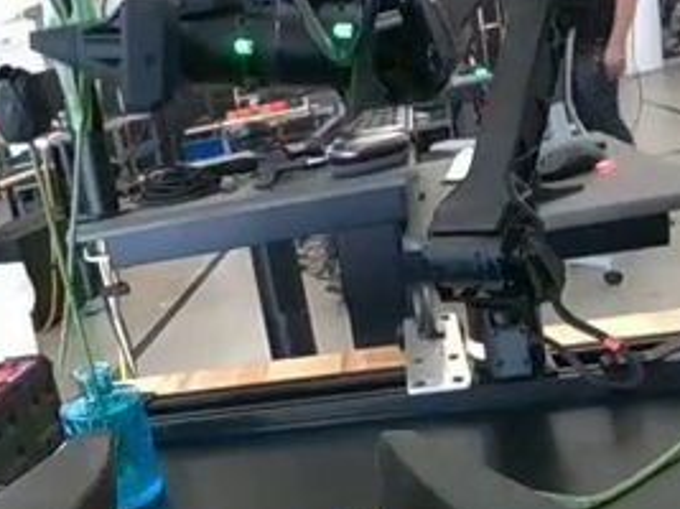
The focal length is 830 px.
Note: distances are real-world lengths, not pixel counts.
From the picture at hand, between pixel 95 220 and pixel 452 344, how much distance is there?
549 mm

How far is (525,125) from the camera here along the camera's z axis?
682 millimetres

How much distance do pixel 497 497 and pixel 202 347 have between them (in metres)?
3.456

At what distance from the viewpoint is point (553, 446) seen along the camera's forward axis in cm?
60.3

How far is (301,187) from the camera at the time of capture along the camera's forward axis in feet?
3.522

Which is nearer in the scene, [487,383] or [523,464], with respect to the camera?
[523,464]

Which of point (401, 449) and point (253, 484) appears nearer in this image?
point (401, 449)

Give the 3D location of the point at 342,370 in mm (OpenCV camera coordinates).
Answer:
(0, 108, 775)

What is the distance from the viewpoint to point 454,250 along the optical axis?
0.664 metres

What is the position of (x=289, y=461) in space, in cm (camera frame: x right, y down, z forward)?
(-4.0, 16.1, 63.5)

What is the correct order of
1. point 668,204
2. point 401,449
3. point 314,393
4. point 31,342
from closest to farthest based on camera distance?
point 401,449
point 314,393
point 668,204
point 31,342

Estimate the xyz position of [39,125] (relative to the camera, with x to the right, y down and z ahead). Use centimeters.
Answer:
(-17.9, -7.8, 47.8)

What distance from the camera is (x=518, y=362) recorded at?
2.247ft

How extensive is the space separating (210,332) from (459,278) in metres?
3.104

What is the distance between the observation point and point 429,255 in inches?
26.86

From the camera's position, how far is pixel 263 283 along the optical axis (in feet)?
7.957

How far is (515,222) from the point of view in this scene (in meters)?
0.656

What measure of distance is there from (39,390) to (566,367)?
7.166 feet

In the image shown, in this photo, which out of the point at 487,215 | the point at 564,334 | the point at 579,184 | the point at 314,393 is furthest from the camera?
the point at 579,184

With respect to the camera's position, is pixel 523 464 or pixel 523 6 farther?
pixel 523 6

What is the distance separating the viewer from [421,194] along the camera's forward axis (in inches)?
50.80

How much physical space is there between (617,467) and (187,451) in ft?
1.065

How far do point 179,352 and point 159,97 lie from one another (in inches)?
123.49
